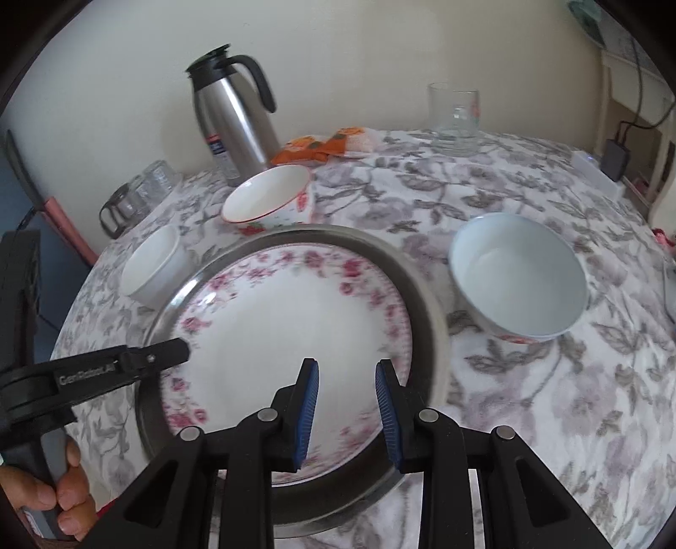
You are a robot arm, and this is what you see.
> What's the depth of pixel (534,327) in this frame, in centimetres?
Approximately 15.5 centimetres
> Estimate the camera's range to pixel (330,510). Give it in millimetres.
Approximately 93 millimetres
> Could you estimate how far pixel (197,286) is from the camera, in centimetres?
Approximately 21.0 centimetres
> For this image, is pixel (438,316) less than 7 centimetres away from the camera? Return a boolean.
False
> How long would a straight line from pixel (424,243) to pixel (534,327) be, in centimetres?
Approximately 13.8 centimetres
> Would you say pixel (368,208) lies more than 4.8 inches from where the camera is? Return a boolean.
True
